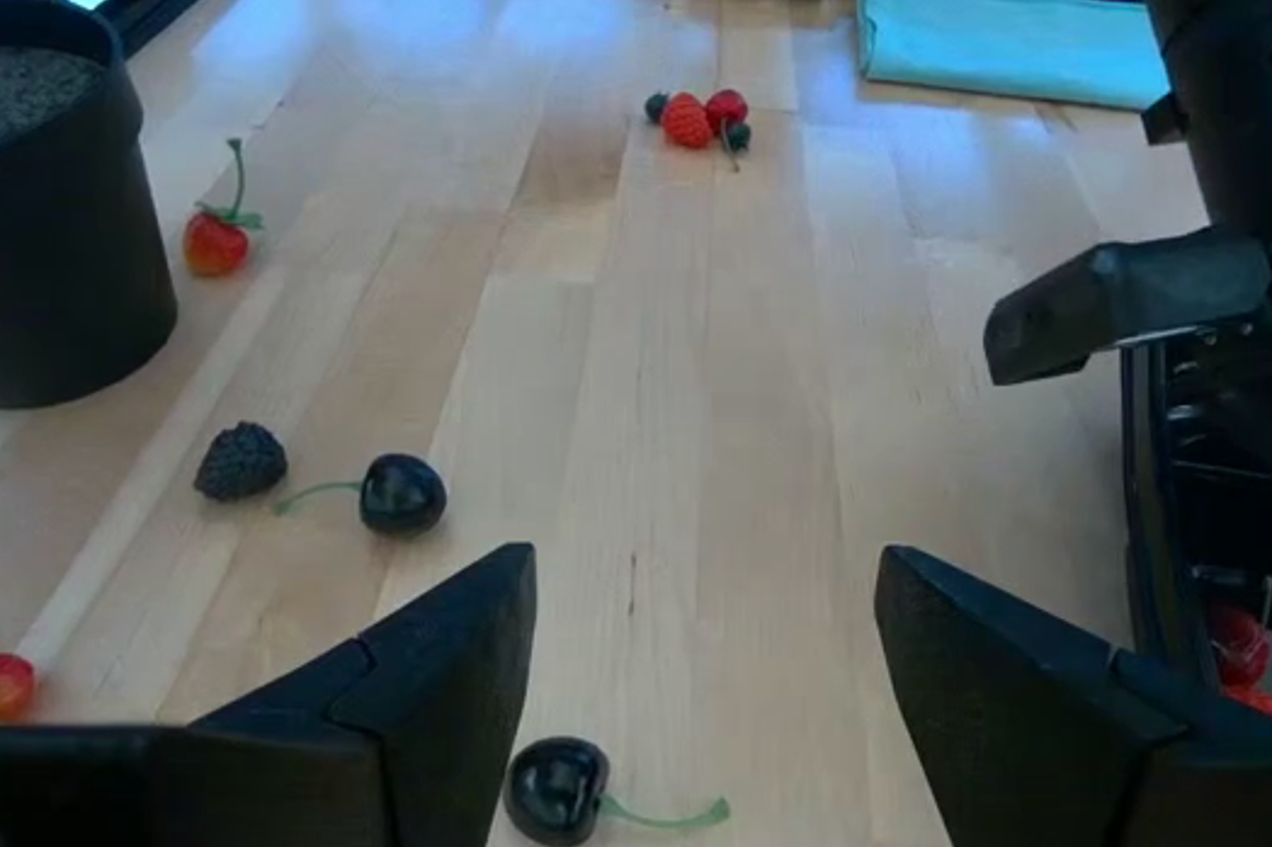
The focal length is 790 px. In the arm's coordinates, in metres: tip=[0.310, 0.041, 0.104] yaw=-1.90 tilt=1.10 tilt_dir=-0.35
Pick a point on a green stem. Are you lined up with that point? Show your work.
Green stem: pixel (676, 819)
Where the gripper would land if it went straight down: (663, 836)
Error right in the image: about 0.003 m
Error up in the image: about 0.004 m
Image right, in the arm's axes = (cos(yaw), sin(yaw)) = (cos(-1.90), sin(-1.90)) = (-0.323, -0.946)
Image up, in the arm's axes = (-sin(yaw), cos(yaw)) = (0.946, -0.323)
Move = error right * image right + error up * image up = 0.003 * (-0.323, -0.946) + 0.004 * (0.946, -0.323) = (0.003, -0.004) m
Goal = tip + move = (0.310, 0.041) + (0.003, -0.004) = (0.313, 0.037) m
Length of the move = sqrt(0.003^2 + (-0.004)^2) = 0.005 m
Lined up (within 0.02 m)? 0.005 < 0.02, so yes
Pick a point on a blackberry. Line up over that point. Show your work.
Blackberry: pixel (236, 459)
Where the gripper would land if it went straight down: (663, 836)
Error right in the image: about -0.131 m
Error up in the image: about 0.099 m
Image right, in the arm's axes = (cos(yaw), sin(yaw)) = (cos(-1.90), sin(-1.90)) = (-0.323, -0.946)
Image up, in the arm's axes = (-sin(yaw), cos(yaw)) = (0.946, -0.323)
Move = error right * image right + error up * image up = -0.131 * (-0.323, -0.946) + 0.099 * (0.946, -0.323) = (0.136, 0.092) m
Goal = tip + move = (0.310, 0.041) + (0.136, 0.092) = (0.446, 0.133) m
Length of the move = sqrt(0.136^2 + 0.092^2) = 0.164 m
Lined up before moving (within 0.02 m)? 0.164 >= 0.02, so no
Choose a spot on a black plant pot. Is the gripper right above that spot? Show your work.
Black plant pot: pixel (3, 229)
Where the gripper would land if it went straight down: (663, 836)
Error right in the image: about -0.187 m
Error up in the image: about 0.130 m
Image right, in the arm's axes = (cos(yaw), sin(yaw)) = (cos(-1.90), sin(-1.90)) = (-0.323, -0.946)
Image up, in the arm's axes = (-sin(yaw), cos(yaw)) = (0.946, -0.323)
Move = error right * image right + error up * image up = -0.187 * (-0.323, -0.946) + 0.130 * (0.946, -0.323) = (0.183, 0.135) m
Goal = tip + move = (0.310, 0.041) + (0.183, 0.135) = (0.493, 0.176) m
Length of the move = sqrt(0.183^2 + 0.135^2) = 0.227 m
Lined up (within 0.02 m)? 0.227 >= 0.02, so no
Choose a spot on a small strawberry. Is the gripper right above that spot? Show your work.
Small strawberry: pixel (217, 236)
Where the gripper would land if it went straight down: (663, 836)
Error right in the image: about -0.177 m
Error up in the image: about 0.213 m
Image right, in the arm's axes = (cos(yaw), sin(yaw)) = (cos(-1.90), sin(-1.90)) = (-0.323, -0.946)
Image up, in the arm's axes = (-sin(yaw), cos(yaw)) = (0.946, -0.323)
Move = error right * image right + error up * image up = -0.177 * (-0.323, -0.946) + 0.213 * (0.946, -0.323) = (0.259, 0.099) m
Goal = tip + move = (0.310, 0.041) + (0.259, 0.099) = (0.569, 0.140) m
Length of the move = sqrt(0.259^2 + 0.099^2) = 0.277 m
Lined up (within 0.02 m)? 0.277 >= 0.02, so no
